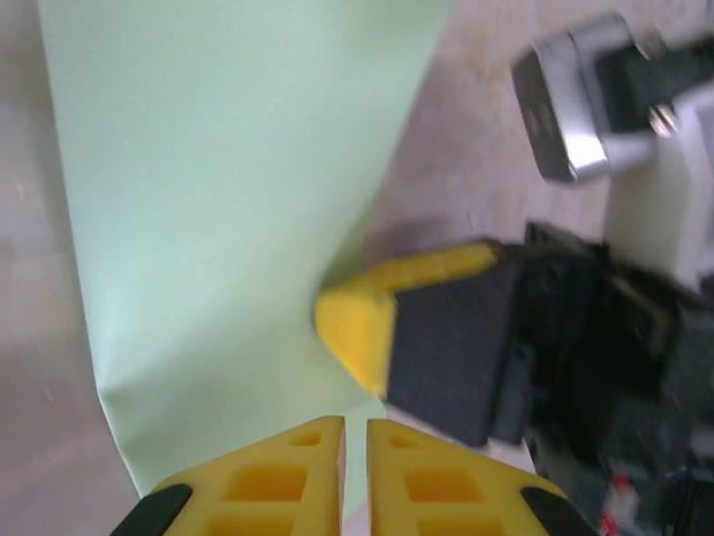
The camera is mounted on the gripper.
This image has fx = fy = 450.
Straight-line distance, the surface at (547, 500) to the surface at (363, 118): 13.8 cm.
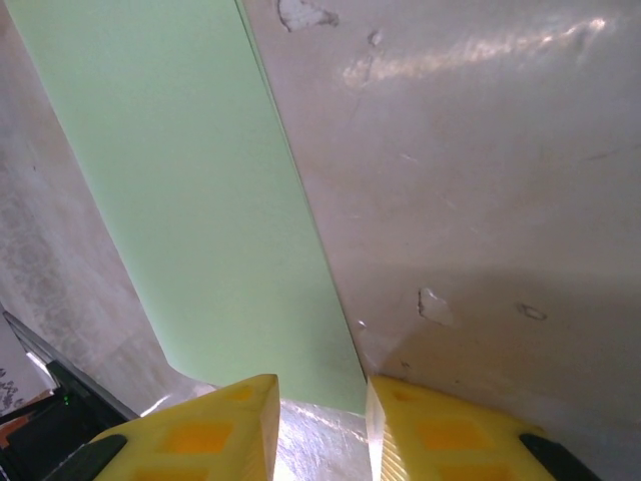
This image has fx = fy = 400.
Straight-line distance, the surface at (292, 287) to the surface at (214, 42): 5.5 cm.
